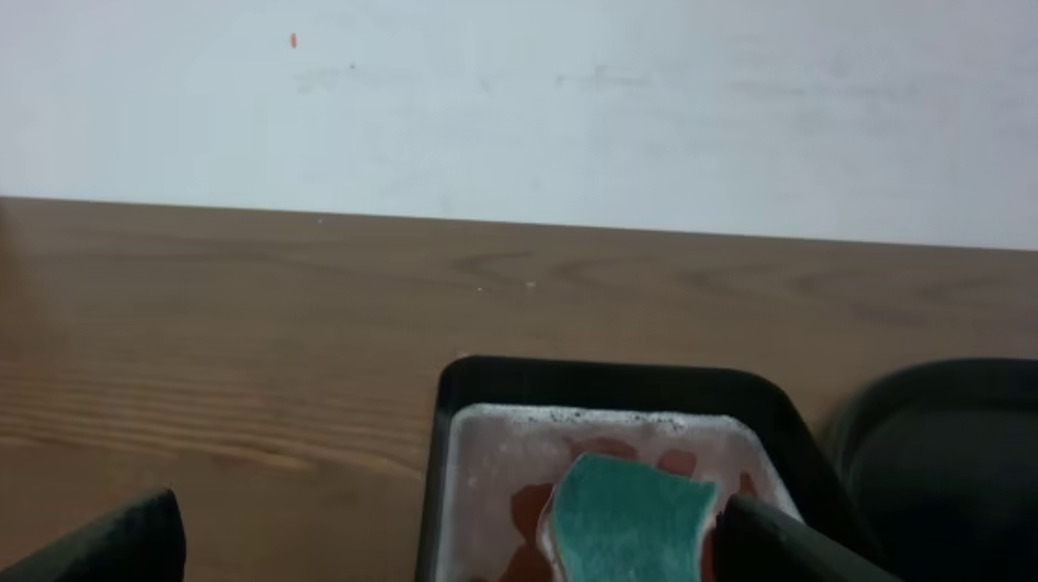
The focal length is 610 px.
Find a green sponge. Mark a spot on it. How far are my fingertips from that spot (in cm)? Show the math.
Where the fingertips would meet: at (444, 526), depth ~ 9.5 cm
Green sponge: at (629, 512), depth ~ 25.9 cm
Ahead = object depth - fingertip depth = 25.9 - 9.5 = 16.4 cm
Right of the fingertips ~ 7.8 cm
Down from the fingertips ~ 5.2 cm
Total distance = sqrt(ahead**2 + right**2 + down**2) = sqrt(16.4**2 + 7.8**2 + 5.2**2) = 18.9 cm
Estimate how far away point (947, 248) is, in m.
0.58
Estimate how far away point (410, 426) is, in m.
0.35
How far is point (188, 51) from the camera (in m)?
0.54
